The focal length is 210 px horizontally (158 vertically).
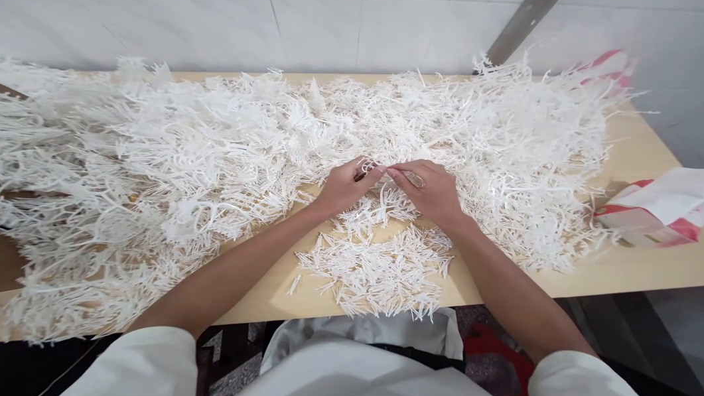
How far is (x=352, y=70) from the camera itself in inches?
18.20

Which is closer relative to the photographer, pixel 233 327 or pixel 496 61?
pixel 496 61

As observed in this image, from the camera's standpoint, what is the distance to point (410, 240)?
0.326 meters

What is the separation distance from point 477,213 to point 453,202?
0.109m

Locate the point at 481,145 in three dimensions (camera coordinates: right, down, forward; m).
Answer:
(0.223, -0.119, 0.352)

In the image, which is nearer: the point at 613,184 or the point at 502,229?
the point at 502,229

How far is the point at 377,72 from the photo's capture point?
1.536 feet

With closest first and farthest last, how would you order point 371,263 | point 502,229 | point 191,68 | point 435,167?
point 435,167
point 371,263
point 502,229
point 191,68

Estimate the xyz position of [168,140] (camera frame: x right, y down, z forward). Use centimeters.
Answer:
(-23.3, -9.6, 26.8)

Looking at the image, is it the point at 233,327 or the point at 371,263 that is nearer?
the point at 371,263

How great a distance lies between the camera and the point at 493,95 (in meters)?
0.371

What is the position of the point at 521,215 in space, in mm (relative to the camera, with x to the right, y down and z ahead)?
(279, 38, 342)

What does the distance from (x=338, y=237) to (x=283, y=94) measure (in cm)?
32.8

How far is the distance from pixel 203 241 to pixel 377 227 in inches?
10.32

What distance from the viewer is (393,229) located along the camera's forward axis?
1.111 feet

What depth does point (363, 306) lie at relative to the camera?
298mm

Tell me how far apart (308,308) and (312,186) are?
0.233 meters

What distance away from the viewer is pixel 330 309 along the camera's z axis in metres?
0.294

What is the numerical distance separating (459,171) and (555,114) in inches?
7.36

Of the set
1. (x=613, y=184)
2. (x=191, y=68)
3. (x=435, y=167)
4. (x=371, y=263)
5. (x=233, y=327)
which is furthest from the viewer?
(x=233, y=327)

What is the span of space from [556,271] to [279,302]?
0.418 meters

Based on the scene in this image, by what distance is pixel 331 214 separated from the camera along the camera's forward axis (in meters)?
0.294

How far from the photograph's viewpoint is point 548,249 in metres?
0.332
